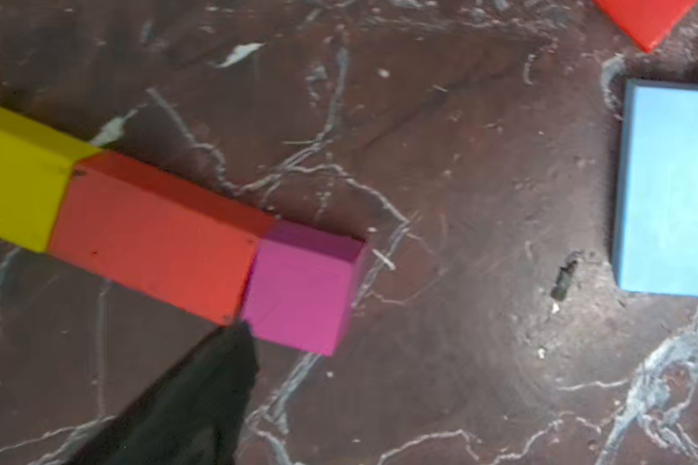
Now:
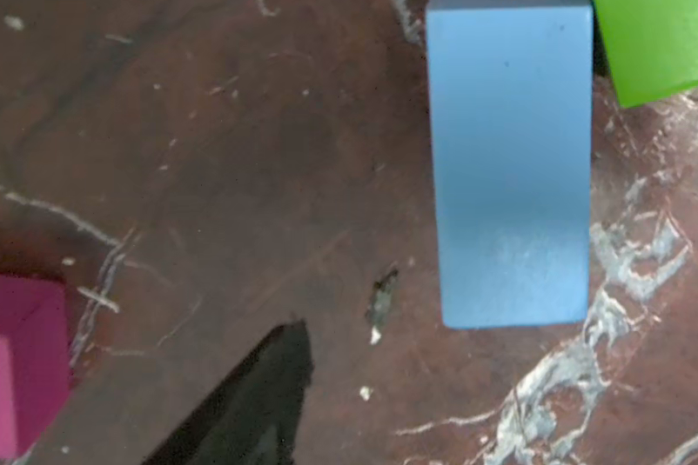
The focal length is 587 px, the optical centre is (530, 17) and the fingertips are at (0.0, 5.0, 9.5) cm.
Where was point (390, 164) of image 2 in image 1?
[582, 185]
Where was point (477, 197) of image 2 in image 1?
[649, 204]
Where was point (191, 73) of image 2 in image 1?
[476, 113]
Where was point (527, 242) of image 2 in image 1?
[677, 237]
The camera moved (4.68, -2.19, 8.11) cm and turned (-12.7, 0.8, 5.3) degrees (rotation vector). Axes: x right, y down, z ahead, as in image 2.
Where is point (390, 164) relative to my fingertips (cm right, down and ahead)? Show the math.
Same point in image 1: (582, 185)
Lens distortion: small
Without the rotation = (582, 185) rotated by (12.7, -0.8, -5.3) degrees = (581, 46)
Parallax in x = 581 - 390 = 191 px
Pixels from centre = 581 - 530 = 51 px
Depth = (focal length · move right - pixels from centre · move ahead) / parallax = (587 · 4.68 - 51 · 8.11) / 191 = (2747.16 - 413.61) / 191 = 2333.55 / 191 = 12.2 cm
Right of the camera ≈ -3.0 cm
Down from the camera ≈ 2.9 cm
Offset = (right, down, depth) - fingertips = (-3.0, 2.9, 12.2) - (0.0, 5.0, 9.5) = (-3.0, -2.1, 2.7) cm
If I closed now, would that point be between the fingertips? no
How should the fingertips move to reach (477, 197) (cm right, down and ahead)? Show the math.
Same point in image 1: (649, 204)
Lens distortion: small
Without the rotation = (649, 204) rotated by (12.7, -0.8, -5.3) degrees = (646, 57)
Parallax in x = 646 - 477 = 169 px
Pixels from centre = 646 - 530 = 116 px
Depth = (focal length · move right - pixels from centre · move ahead) / parallax = (587 · 4.68 - 116 · 8.11) / 169 = (2747.16 - 940.76) / 169 = 1806.4 / 169 = 10.7 cm
Right of the camera ≈ -1.0 cm
Down from the camera ≈ 3.1 cm
Offset = (right, down, depth) - fingertips = (-1.0, 3.1, 10.7) - (0.0, 5.0, 9.5) = (-1.0, -1.9, 1.2) cm
If I closed now, would that point be between the fingertips? no
